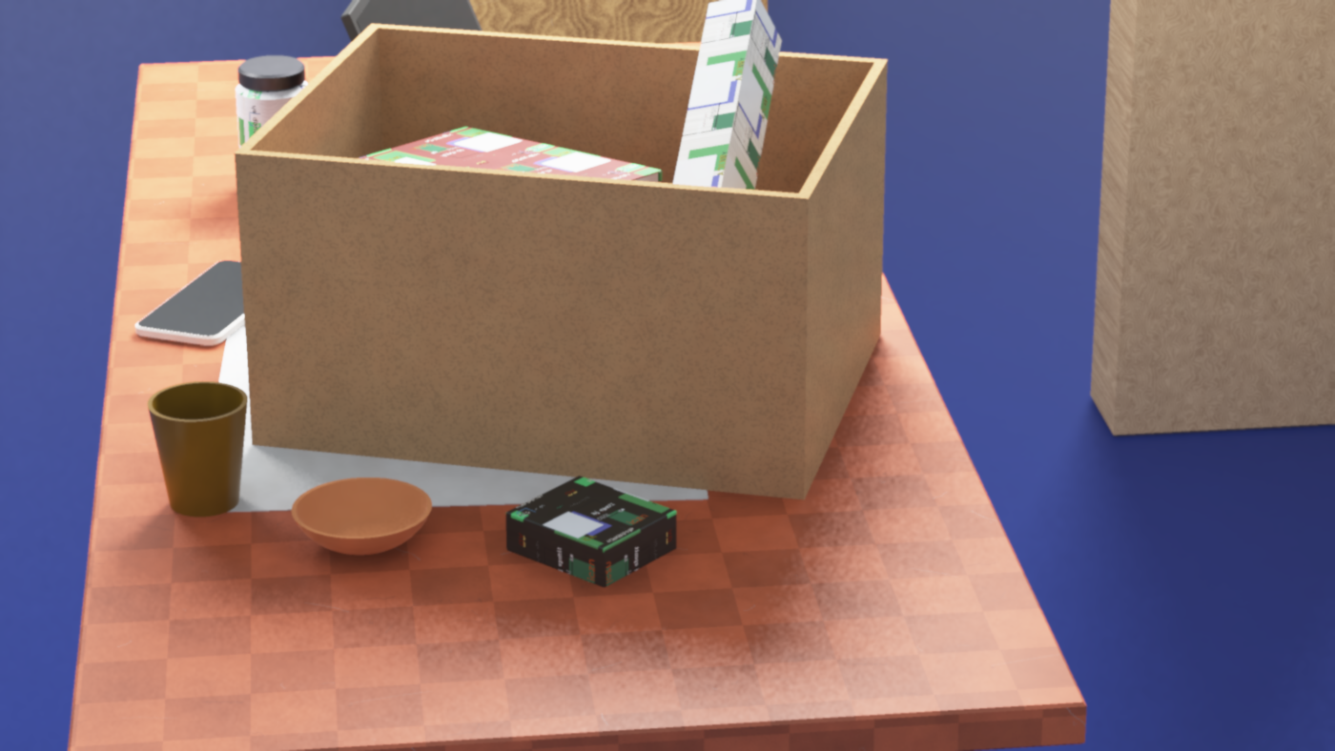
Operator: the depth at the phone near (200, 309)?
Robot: 8.4 ft
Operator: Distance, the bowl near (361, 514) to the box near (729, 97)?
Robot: 1.3 ft
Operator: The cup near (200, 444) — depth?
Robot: 7.2 ft
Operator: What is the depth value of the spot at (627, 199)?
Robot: 7.2 ft
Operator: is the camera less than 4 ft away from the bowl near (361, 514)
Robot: no
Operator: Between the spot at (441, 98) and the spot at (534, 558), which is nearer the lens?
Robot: the spot at (534, 558)
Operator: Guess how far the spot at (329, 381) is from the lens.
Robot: 7.5 ft
